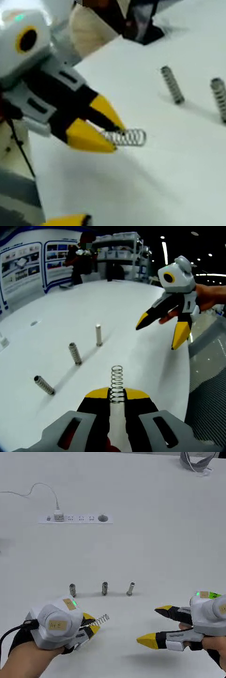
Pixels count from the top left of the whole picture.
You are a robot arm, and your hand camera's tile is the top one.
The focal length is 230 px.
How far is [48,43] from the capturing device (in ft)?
0.766

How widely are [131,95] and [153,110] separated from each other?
0.275ft

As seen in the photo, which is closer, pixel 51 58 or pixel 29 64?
pixel 29 64

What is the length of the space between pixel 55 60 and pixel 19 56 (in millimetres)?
54

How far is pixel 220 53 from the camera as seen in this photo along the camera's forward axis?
14.13 inches

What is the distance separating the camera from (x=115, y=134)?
8.60 inches

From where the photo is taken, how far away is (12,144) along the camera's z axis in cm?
289.8

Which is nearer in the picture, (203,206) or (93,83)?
(203,206)

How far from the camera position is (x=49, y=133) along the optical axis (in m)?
0.216

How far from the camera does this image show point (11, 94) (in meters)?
0.218

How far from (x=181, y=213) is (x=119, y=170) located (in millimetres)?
105

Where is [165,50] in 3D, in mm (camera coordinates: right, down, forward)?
(116, -143, 492)

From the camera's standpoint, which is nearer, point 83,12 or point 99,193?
point 99,193

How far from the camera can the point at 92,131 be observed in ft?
0.691

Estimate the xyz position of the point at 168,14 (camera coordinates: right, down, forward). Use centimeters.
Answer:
(19.0, -37.1, 76.8)

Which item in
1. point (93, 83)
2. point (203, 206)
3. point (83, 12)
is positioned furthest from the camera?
point (83, 12)

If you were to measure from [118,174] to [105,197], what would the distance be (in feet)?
0.112

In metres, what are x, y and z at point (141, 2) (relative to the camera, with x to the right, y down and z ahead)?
(0.069, -0.332, 0.621)

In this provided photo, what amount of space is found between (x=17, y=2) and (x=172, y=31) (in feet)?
14.078

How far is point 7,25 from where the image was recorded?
0.182 meters

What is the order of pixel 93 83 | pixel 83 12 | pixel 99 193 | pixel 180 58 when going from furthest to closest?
1. pixel 83 12
2. pixel 93 83
3. pixel 180 58
4. pixel 99 193

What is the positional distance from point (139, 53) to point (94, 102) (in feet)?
1.227

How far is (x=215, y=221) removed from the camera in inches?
6.19
